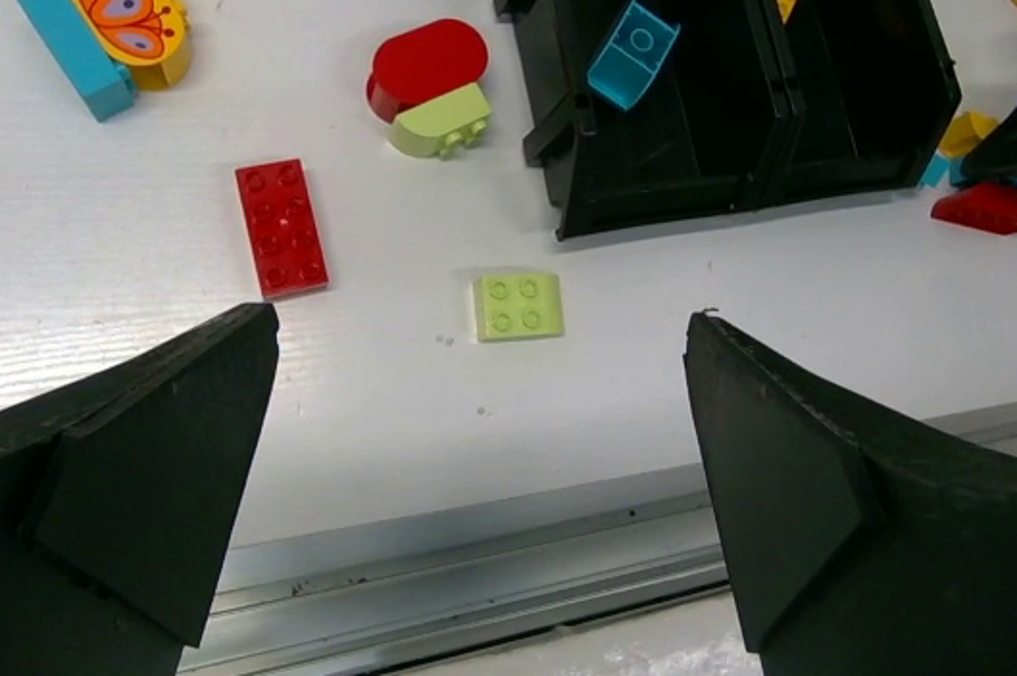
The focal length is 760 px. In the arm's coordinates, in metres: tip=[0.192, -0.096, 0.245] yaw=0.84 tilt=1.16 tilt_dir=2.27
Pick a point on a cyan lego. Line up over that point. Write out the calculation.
Cyan lego: at (99, 79)
Going straight down, the gripper lands at: (351, 394)
Error right in the picture ~ -0.125 m
Error up in the picture ~ 0.135 m
Picture right, in the arm's axes = (cos(yaw), sin(yaw)) = (cos(0.84), sin(0.84)) = (0.667, 0.745)
Picture up, in the arm's axes = (-sin(yaw), cos(yaw)) = (-0.745, 0.667)
Move = error right * picture right + error up * picture up = -0.125 * (0.667, 0.745) + 0.135 * (-0.745, 0.667) = (-0.184, -0.003) m
New position = tip + move = (0.192, -0.096) + (-0.184, -0.003) = (0.008, -0.099) m
Distance to move = sqrt((-0.184)**2 + (-0.003)**2) = 0.184 m
Already lined up (within 0.02 m)? 0.184 >= 0.02, so no
